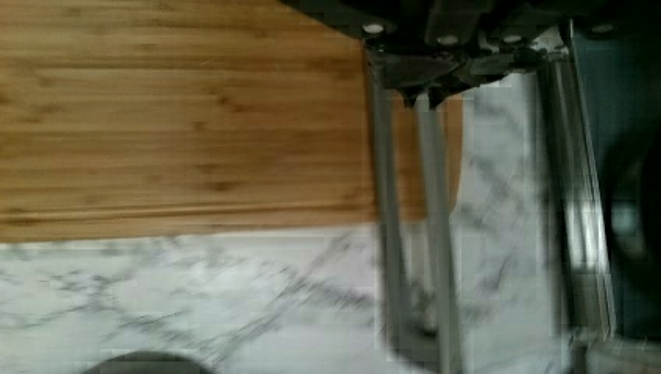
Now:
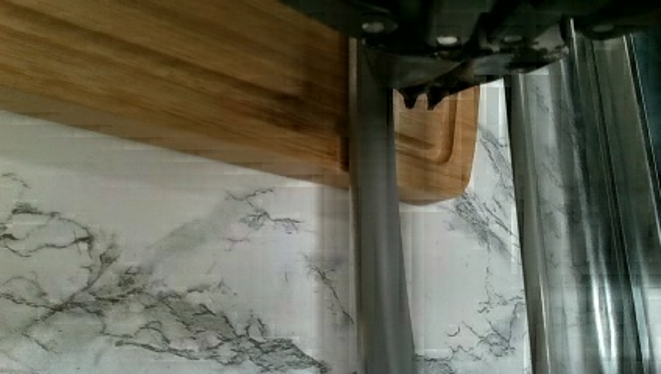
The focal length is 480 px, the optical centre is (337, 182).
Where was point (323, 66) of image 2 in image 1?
[363, 175]
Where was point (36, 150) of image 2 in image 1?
[266, 241]
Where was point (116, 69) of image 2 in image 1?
[284, 210]
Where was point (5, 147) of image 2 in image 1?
[257, 242]
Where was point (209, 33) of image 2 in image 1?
[313, 182]
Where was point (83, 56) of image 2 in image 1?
[273, 210]
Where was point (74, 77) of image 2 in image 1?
[272, 218]
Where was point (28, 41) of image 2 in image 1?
[256, 211]
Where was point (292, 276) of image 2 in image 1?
[368, 266]
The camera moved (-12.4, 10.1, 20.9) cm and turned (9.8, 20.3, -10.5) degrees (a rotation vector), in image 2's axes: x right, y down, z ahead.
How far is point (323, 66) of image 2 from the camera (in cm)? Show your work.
Match in image 1: (363, 175)
Lens distortion: small
With the camera's turn undone = (363, 175) rotated by (-9.8, -20.3, 10.5) degrees = (181, 249)
Shift in y = 249 - 66 = 183 px
Pixels from centre = 249 - 182 = 67 px
Depth = (focal length * move down - pixels from centre * move ahead) / shift = (480 * 10.1 - 67 * 20.9) / 183 = (4848 - 1400.3) / 183 = 3447.7 / 183 = 18.8 cm
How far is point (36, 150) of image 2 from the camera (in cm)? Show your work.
Match in image 1: (266, 241)
Lens distortion: small
With the camera's turn undone = (266, 241) rotated by (-9.8, -20.3, 10.5) degrees = (48, 307)
Shift in y = 307 - 150 = 157 px
Pixels from centre = 307 - 182 = 125 px
Depth = (focal length * move down - pixels from centre * move ahead) / shift = (480 * 10.1 - 125 * 20.9) / 157 = (4848 - 2612.5) / 157 = 2235.5 / 157 = 14.2 cm
